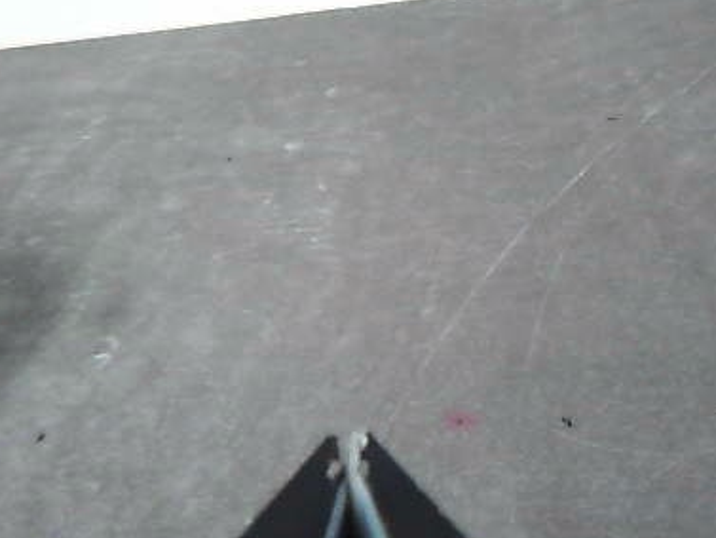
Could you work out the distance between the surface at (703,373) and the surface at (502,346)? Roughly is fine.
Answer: 3 inches
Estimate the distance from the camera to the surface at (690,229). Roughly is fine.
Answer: 15 inches
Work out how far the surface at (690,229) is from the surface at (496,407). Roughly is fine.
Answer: 6 inches
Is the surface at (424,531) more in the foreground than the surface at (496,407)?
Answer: yes
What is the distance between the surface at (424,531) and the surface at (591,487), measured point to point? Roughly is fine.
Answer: 7 inches
